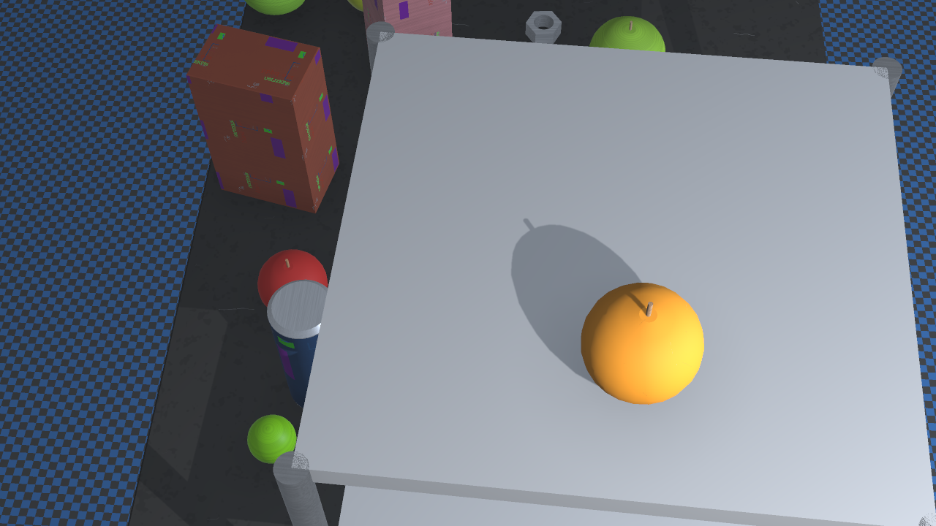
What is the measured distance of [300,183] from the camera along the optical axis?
1096 millimetres

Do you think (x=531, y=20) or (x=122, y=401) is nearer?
(x=531, y=20)

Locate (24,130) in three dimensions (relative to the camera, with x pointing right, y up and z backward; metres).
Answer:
(-0.749, 0.224, -2.024)

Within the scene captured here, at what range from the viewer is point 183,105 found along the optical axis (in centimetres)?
205.0

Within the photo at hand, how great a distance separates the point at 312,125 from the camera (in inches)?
41.75

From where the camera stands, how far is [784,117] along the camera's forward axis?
72.4 centimetres

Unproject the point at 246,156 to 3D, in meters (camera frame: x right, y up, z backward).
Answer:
(-0.201, 0.097, -1.088)

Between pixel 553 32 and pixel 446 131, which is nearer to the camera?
pixel 446 131

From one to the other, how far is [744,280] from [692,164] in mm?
84

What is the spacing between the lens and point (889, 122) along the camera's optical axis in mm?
721

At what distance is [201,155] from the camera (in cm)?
198.9

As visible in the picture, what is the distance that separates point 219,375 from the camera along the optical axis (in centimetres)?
103.9

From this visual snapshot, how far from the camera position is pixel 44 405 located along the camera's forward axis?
1.74 meters

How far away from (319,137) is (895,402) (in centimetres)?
61.7

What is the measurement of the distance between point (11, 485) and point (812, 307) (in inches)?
52.90

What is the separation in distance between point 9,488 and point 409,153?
119.4 cm

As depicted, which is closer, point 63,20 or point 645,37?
point 645,37
